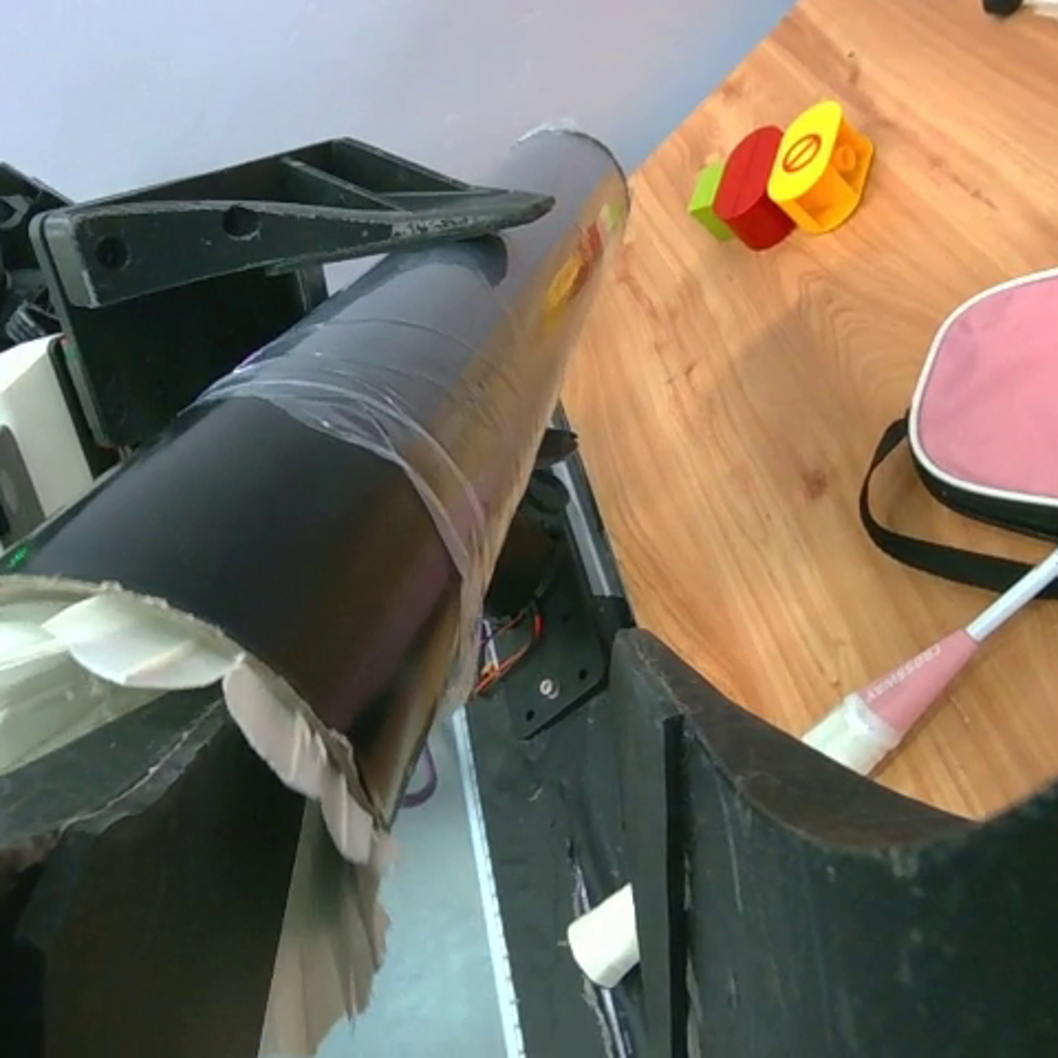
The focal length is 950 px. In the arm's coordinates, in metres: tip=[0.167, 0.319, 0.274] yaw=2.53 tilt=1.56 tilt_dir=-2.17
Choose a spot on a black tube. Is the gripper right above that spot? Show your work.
Black tube: pixel (305, 519)
Going straight down, the gripper lands at: (462, 638)
Error right in the picture ≈ 0.009 m, ignoring height (the point only appears left of the landing spot because of the viewpoint)
Error up in the picture ≈ -0.002 m
Picture right, in the arm's axes = (cos(yaw), sin(yaw)) = (cos(2.53), sin(2.53)) = (-0.819, 0.574)
Picture up, in the arm's axes = (-sin(yaw), cos(yaw)) = (-0.574, -0.819)
Move = error right × picture right + error up × picture up = 0.009 × (-0.819, 0.574) + (-0.002) × (-0.574, -0.819) = (-0.006, 0.007) m
New position = tip + move = (0.167, 0.319) + (-0.006, 0.007) = (0.161, 0.326) m
Distance to move = √((-0.006)² + 0.007²) = 0.009 m
Lined up (within 0.02 m)? 0.009 < 0.02, so yes
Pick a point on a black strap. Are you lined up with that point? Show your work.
Black strap: pixel (953, 563)
Going straight down, the gripper lands at: (462, 638)
Error right in the picture ≈ 0.008 m
Error up in the picture ≈ 0.141 m
Picture right, in the arm's axes = (cos(yaw), sin(yaw)) = (cos(2.53), sin(2.53)) = (-0.819, 0.574)
Picture up, in the arm's axes = (-sin(yaw), cos(yaw)) = (-0.574, -0.819)
Move = error right × picture right + error up × picture up = 0.008 × (-0.819, 0.574) + 0.141 × (-0.574, -0.819) = (-0.087, -0.111) m
New position = tip + move = (0.167, 0.319) + (-0.087, -0.111) = (0.080, 0.208) m
Distance to move = √((-0.087)² + (-0.111)²) = 0.141 m
Lined up (within 0.02 m)? 0.141 ≥ 0.02, so no
